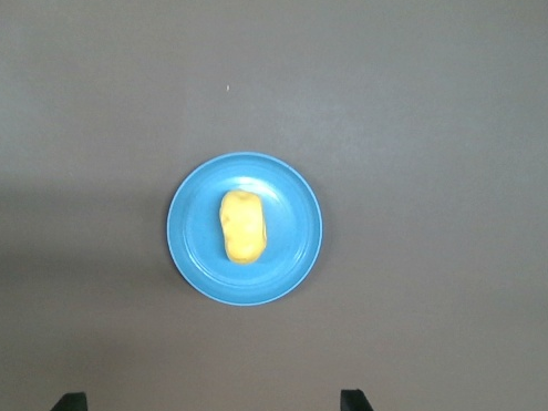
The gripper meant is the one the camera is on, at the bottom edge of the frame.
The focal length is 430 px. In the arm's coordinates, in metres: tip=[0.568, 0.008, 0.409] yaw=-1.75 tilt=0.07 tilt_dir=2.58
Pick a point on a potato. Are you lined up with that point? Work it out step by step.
Potato: at (243, 226)
Where the gripper would land: (238, 239)
Offset right in the image: about 0.006 m
Offset up in the image: about 0.015 m
Image right, in the arm's axes = (cos(yaw), sin(yaw)) = (cos(-1.75), sin(-1.75)) = (-0.178, -0.984)
Image up, in the arm's axes = (-sin(yaw), cos(yaw)) = (0.984, -0.178)
Move = offset right * image right + offset up * image up = 0.006 * (-0.178, -0.984) + 0.015 * (0.984, -0.178) = (0.014, -0.009) m
Target = tip + move = (0.568, 0.008) + (0.014, -0.009) = (0.582, -0.001) m
Length of the move = sqrt(0.014^2 + (-0.009)^2) = 0.017 m
Lined up (within 0.02 m)? 0.017 < 0.02, so yes
